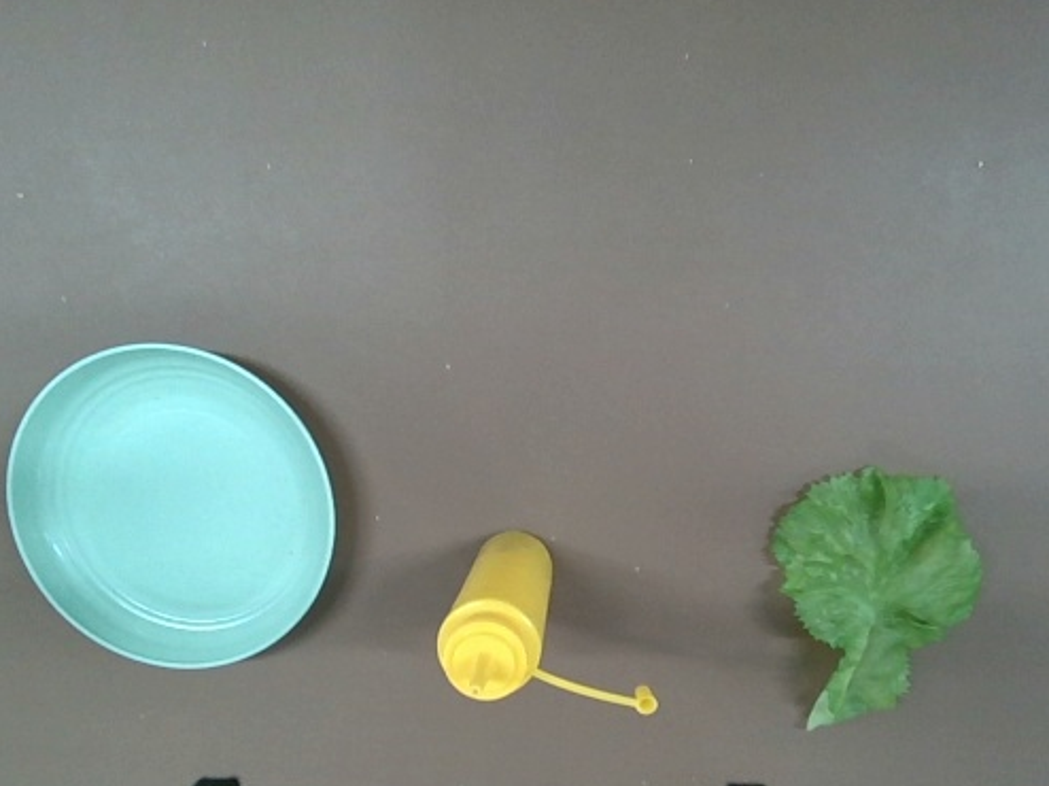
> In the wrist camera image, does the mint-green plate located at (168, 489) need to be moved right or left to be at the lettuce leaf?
right
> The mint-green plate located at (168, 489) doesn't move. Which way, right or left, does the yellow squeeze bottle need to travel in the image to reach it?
left
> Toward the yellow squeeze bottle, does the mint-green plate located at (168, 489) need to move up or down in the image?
down
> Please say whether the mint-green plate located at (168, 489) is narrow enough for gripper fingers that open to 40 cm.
yes
